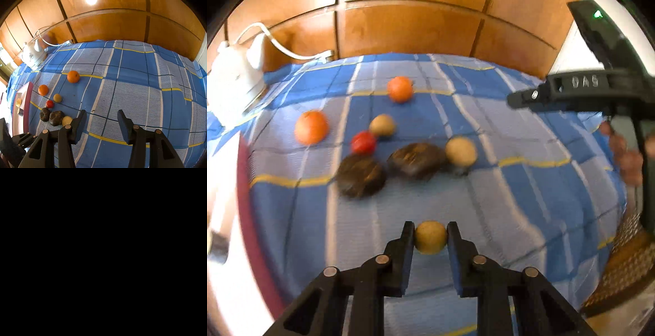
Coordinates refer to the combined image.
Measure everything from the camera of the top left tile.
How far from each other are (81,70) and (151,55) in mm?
264

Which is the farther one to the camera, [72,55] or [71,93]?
[72,55]

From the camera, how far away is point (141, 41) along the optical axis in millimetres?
299

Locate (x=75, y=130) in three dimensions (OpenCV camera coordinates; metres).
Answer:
(-0.027, 0.041, 0.071)

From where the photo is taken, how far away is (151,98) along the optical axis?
17.7cm

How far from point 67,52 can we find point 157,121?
45.3 centimetres

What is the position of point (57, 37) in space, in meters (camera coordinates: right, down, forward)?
(-0.285, -0.335, 0.369)

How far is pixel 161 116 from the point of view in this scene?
0.148 m

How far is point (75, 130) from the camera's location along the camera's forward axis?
72 millimetres

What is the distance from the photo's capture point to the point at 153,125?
5.69 inches

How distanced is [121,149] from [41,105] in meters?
0.282

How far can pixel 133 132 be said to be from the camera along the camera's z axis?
7.0cm

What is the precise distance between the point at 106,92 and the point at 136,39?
30.9cm

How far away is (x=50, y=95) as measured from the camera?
0.238 m

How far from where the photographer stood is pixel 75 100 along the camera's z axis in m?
0.213

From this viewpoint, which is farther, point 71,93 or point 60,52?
point 60,52

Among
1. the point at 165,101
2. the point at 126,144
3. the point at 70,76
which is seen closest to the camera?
the point at 126,144
